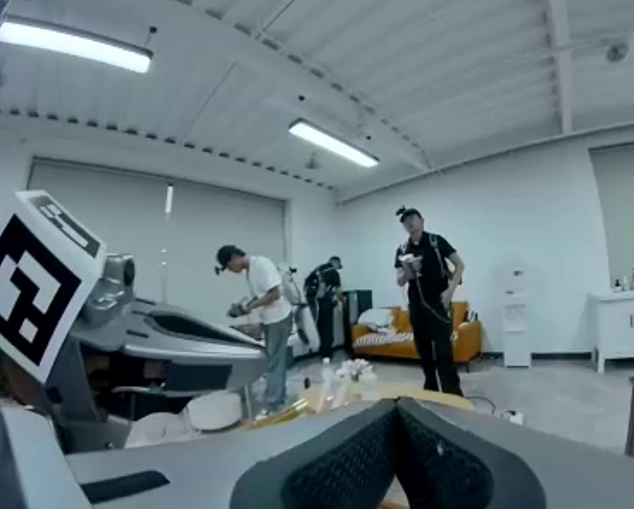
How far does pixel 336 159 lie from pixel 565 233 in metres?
3.10

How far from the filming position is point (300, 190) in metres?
4.35

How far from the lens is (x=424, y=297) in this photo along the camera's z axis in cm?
183.8

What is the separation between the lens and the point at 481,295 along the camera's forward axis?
2.75 m

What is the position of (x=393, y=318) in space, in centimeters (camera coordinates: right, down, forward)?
(107.7, 92.4, 357.4)

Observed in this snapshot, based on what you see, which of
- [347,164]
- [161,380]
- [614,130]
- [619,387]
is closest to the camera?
[161,380]

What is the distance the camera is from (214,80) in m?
2.13

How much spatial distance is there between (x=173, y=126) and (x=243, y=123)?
0.80 m

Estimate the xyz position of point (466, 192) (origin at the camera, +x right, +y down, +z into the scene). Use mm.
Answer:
(1886, -855, 2990)

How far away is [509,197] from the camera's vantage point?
2552 mm

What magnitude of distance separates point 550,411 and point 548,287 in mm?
1560

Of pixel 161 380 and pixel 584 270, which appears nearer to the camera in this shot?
pixel 161 380

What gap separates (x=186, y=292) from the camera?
3326 millimetres

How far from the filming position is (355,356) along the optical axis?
11.892 ft

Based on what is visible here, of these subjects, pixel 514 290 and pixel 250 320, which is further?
pixel 250 320

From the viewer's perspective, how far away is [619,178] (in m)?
1.59

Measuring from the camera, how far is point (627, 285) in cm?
142.7

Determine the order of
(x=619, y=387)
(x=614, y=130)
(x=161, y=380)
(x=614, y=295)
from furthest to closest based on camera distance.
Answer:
(x=614, y=130) > (x=614, y=295) > (x=619, y=387) > (x=161, y=380)

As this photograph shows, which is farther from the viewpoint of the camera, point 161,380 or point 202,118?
point 202,118

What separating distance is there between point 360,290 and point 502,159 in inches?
109.50

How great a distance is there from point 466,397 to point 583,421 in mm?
984

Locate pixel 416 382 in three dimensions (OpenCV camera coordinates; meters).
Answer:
(0.952, 1.308, 2.332)

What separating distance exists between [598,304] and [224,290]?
435.7 cm
